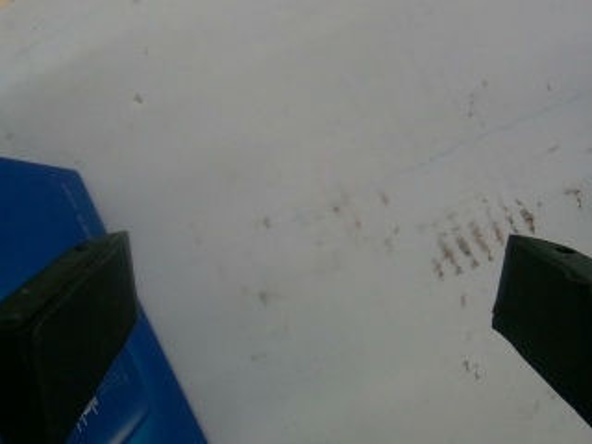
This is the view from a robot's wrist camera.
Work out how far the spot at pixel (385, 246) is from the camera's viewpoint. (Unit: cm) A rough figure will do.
27

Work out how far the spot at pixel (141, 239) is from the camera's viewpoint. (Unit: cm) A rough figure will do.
27

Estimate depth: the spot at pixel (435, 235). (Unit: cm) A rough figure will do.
27

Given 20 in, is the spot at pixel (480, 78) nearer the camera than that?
yes

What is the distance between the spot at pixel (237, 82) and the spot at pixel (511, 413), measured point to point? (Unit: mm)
293

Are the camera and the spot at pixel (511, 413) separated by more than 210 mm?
yes

